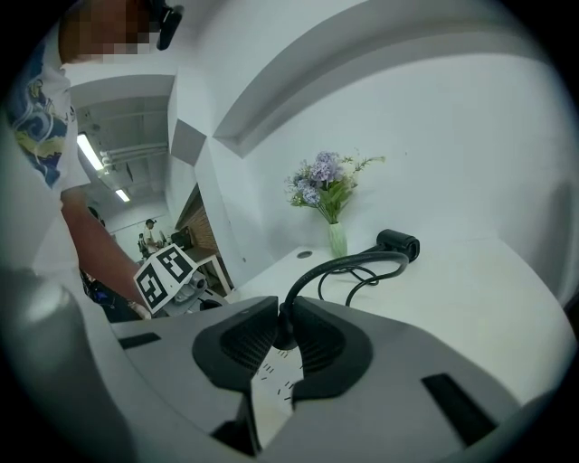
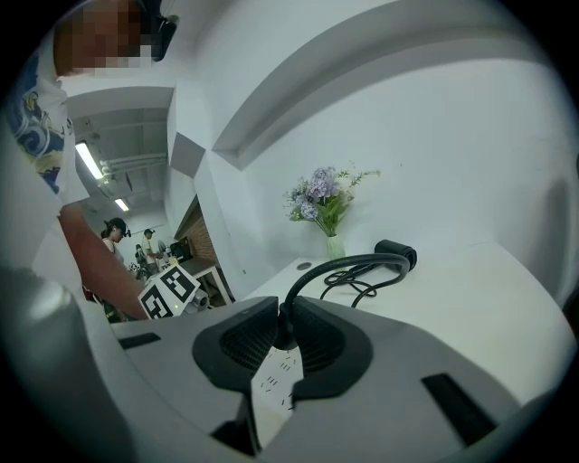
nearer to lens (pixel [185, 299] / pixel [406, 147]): pixel [185, 299]
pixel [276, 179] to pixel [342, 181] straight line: 39 cm
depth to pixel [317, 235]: 60 cm
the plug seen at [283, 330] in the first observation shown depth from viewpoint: 10 cm
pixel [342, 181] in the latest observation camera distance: 35 cm
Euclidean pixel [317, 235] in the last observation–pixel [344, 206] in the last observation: 23 cm
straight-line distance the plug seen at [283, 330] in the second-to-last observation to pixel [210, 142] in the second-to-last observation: 91 cm
